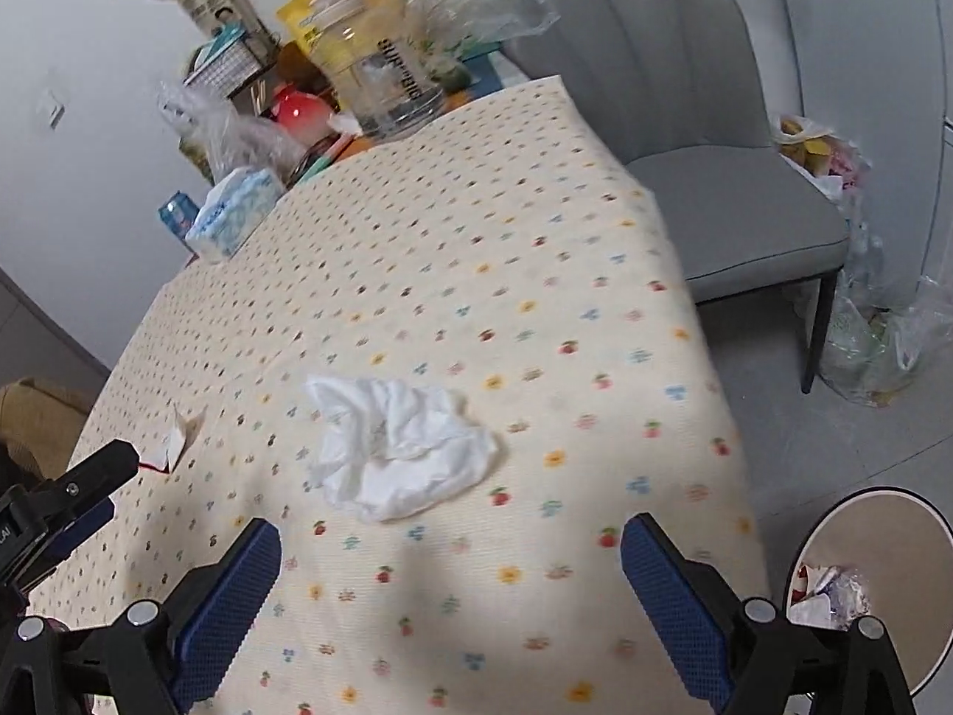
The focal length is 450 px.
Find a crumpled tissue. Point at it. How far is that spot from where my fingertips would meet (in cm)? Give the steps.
Where the fingertips would meet: pixel (452, 517), depth ≈ 12.9 cm
Crumpled tissue: pixel (398, 451), depth ≈ 18.2 cm
Ahead = object depth - fingertip depth = 18.2 - 12.9 = 5.3 cm
Right of the fingertips ≈ -2.2 cm
Down from the fingertips ≈ -1.2 cm
Distance = sqrt(ahead^2 + right^2 + down^2) = sqrt(5.3^2 + (-2.2)^2 + (-1.2)^2) = 5.9 cm
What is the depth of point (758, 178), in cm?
59.7
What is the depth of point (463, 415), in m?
0.205
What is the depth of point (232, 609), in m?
0.081
